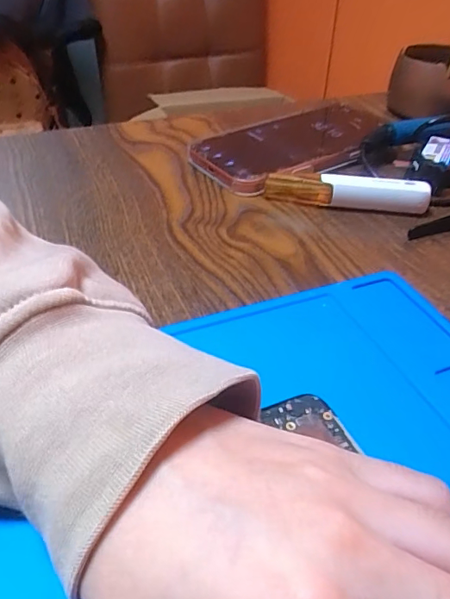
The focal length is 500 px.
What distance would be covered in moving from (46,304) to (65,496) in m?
0.059

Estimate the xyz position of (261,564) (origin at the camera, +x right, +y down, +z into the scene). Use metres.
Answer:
(0.008, 0.058, 0.109)

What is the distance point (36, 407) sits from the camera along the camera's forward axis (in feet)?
0.459

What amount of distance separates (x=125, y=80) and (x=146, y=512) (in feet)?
3.828

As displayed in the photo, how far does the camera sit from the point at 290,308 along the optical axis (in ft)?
0.814

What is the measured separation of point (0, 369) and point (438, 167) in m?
0.311

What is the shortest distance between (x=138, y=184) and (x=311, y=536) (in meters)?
0.288

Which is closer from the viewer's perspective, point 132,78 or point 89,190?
point 89,190

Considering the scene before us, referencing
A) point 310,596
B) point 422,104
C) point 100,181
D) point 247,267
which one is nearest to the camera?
point 310,596

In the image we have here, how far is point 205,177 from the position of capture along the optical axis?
36.7 centimetres

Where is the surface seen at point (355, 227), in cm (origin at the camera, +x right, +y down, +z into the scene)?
(8.2, -4.5, 31.4)

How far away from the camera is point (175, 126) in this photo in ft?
1.446

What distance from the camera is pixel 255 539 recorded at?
113 mm

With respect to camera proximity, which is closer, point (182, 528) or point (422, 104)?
point (182, 528)

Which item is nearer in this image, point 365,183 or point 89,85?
point 365,183

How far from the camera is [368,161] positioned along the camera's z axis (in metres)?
0.384

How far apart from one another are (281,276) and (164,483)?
0.163m

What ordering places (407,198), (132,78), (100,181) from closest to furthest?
(407,198) → (100,181) → (132,78)

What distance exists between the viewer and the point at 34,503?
135mm

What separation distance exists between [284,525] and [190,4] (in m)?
1.212

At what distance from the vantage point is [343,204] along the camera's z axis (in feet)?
1.079

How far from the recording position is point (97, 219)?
1.040 feet

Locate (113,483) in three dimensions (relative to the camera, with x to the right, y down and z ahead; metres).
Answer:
(-0.028, 0.047, 0.126)
